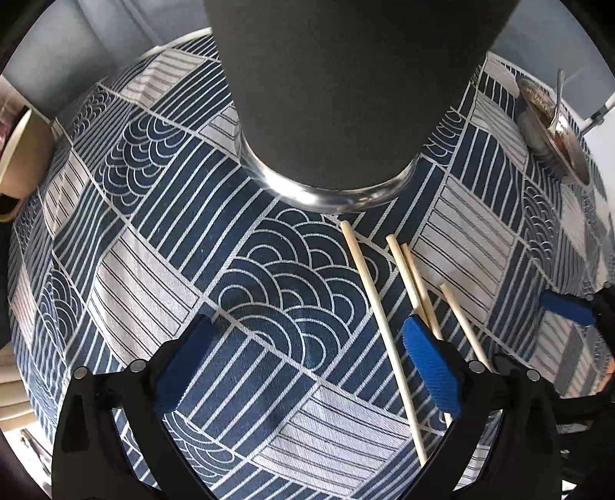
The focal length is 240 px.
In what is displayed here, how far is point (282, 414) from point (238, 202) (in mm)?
111

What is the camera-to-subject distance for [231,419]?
96 millimetres

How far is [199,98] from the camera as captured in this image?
13.5cm

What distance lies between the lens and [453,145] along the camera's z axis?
130 mm

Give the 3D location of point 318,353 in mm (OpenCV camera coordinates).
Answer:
(6, 49, 104)

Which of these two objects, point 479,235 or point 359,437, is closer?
point 359,437

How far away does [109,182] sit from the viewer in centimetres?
12.1

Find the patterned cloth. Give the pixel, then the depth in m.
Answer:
(162, 277), 0.110 m

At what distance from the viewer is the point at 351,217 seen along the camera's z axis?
0.118 meters

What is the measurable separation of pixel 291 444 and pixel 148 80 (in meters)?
0.303

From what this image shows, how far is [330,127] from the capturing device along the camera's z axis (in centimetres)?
6.6

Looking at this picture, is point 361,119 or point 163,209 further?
point 163,209

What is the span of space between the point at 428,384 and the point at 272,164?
0.380ft

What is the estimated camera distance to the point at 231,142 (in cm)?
12.6

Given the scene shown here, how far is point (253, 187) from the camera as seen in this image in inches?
4.74

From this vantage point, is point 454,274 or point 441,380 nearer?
point 441,380

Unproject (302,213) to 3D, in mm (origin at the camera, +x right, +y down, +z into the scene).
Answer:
(-2, -18, 118)

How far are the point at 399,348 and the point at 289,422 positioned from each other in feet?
0.221
